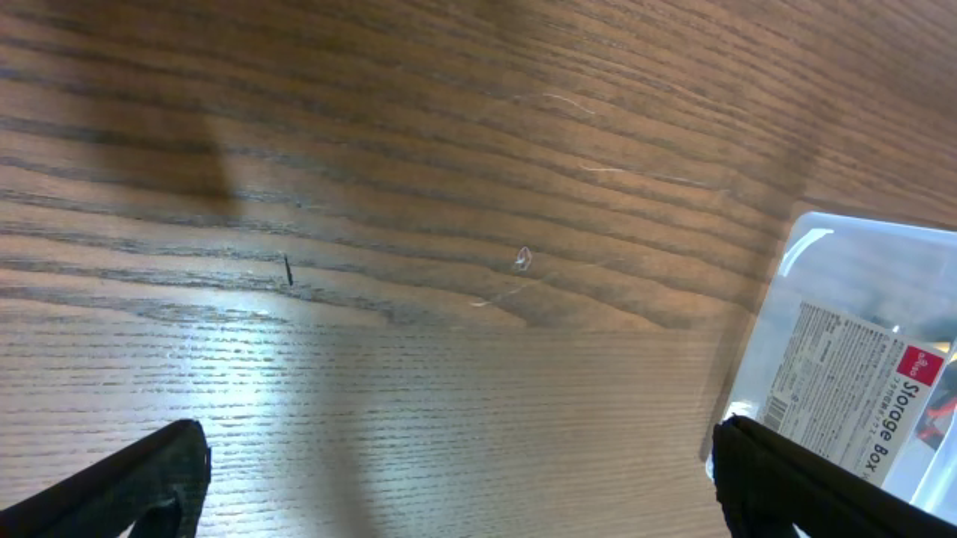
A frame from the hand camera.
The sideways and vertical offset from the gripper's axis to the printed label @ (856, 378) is 16cm right and 6cm down.
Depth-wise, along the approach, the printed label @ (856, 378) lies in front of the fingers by 10cm.
